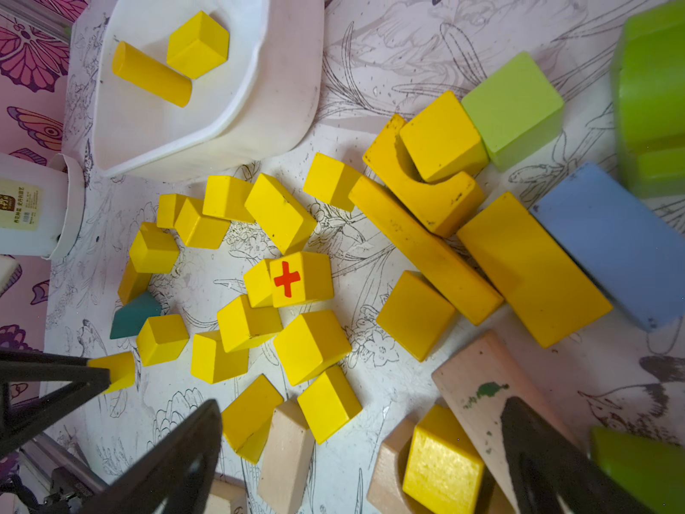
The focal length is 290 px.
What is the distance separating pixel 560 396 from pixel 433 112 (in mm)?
135

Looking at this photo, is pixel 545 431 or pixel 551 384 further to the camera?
pixel 551 384

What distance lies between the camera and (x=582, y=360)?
12.1cm

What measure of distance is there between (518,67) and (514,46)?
4.4 cm

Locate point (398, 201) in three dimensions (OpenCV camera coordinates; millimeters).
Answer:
(31, -28, 156)

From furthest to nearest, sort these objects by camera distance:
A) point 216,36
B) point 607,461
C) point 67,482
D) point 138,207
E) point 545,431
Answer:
point 67,482, point 138,207, point 216,36, point 607,461, point 545,431

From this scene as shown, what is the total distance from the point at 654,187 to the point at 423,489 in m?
0.15

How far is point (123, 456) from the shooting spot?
35.2cm

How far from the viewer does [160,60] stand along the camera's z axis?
12.55 inches

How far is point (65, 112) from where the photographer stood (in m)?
0.58

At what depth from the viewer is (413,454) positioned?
0.432 ft

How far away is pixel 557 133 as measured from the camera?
0.416ft

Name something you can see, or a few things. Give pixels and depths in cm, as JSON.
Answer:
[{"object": "blue block", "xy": [623, 245], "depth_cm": 10.5}, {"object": "red cross", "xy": [283, 279], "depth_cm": 18.5}, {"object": "yellow block", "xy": [442, 472], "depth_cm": 12.4}]

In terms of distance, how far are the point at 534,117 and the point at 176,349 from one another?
1.072ft

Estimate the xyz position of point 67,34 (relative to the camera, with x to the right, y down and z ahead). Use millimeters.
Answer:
(-572, -435, 634)

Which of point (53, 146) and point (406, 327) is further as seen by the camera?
point (53, 146)

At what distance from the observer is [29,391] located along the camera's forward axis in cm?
58.6

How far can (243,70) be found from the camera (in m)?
0.27
